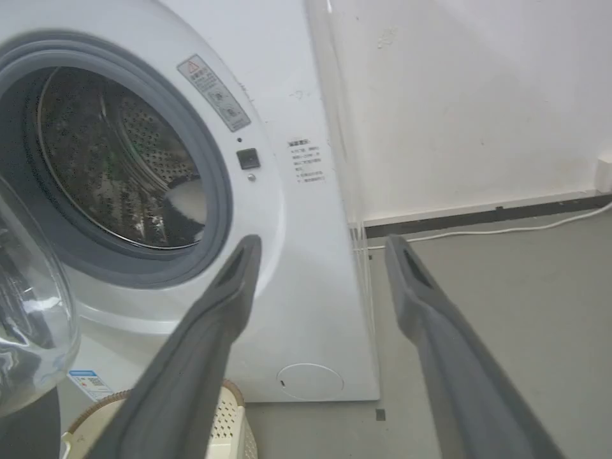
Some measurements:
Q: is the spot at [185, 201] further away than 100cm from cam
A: No
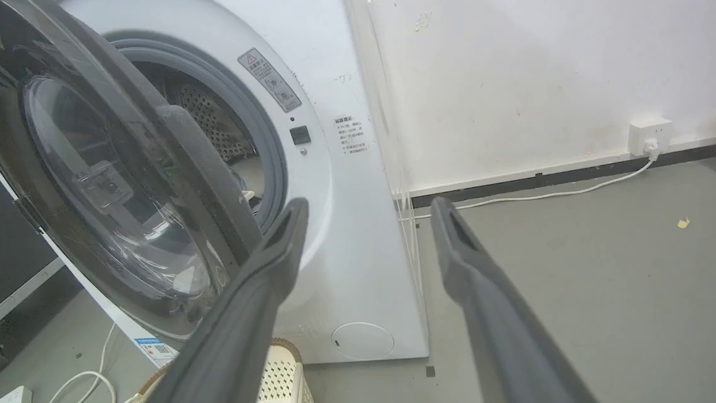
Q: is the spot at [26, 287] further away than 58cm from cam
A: Yes
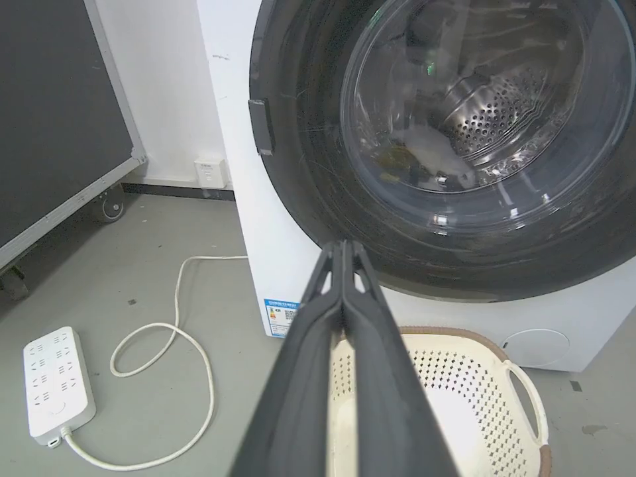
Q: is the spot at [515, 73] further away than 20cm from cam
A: Yes
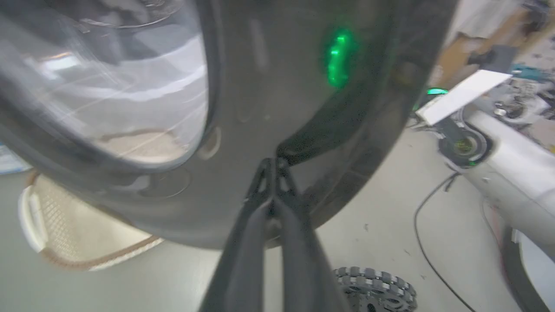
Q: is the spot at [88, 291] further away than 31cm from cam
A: Yes
